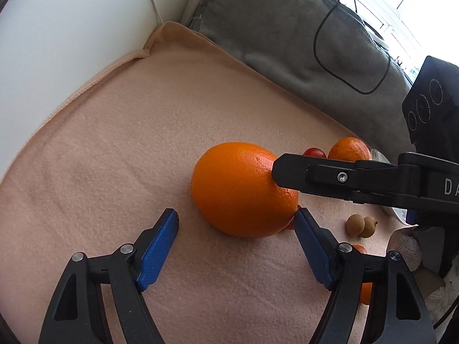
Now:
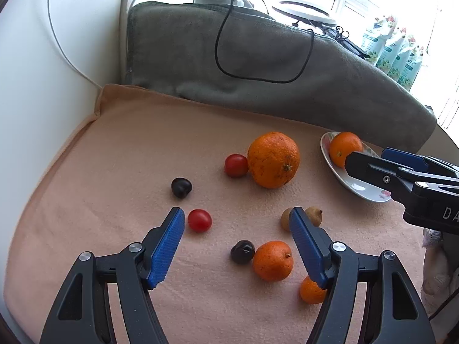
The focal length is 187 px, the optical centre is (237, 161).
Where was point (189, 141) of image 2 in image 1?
[264, 119]
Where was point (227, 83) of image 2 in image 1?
[305, 71]
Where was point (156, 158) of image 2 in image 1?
[231, 128]
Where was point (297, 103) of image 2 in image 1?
[359, 115]
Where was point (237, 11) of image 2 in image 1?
[344, 10]
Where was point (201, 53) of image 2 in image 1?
[291, 31]
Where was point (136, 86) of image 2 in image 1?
[204, 36]
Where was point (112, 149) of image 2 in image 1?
[169, 100]
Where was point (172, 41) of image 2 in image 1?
[263, 6]
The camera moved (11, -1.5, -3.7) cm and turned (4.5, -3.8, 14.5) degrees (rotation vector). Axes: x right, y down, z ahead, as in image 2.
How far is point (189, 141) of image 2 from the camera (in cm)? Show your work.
In image 1: (264, 119)
Lens distortion: small
With the camera's turn undone = (264, 119) rotated by (-4.5, 3.8, -14.5) degrees = (267, 127)
Shift in x = 267 - 189 = 78 px
Pixels from centre = 267 - 237 = 30 px
Depth = (focal length * move right - pixels from centre * move ahead) / shift = (187 * 11 - 30 * (-3.7)) / 78 = (2057 - (-111)) / 78 = 2168 / 78 = 27.8 cm
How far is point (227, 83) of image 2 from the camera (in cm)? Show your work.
In image 1: (305, 71)
Lens distortion: too large to triangulate
Estimated depth: about 31.4 cm
